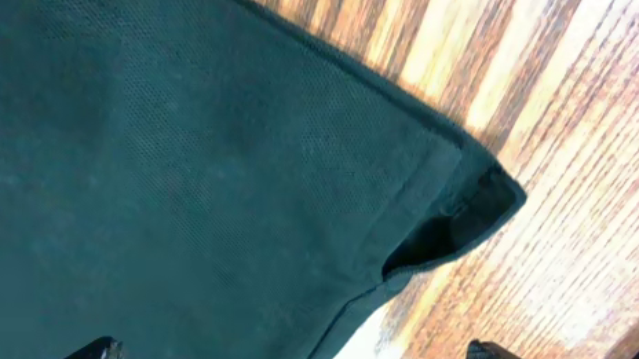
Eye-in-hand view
* **pixel (320,321) distance from lens:** 0.147 m
* **pixel (288,321) distance from lens:** 0.148 m
* **pixel (256,347) distance from lens:** 0.155 m
* **pixel (621,191) distance from lens:** 0.131 m
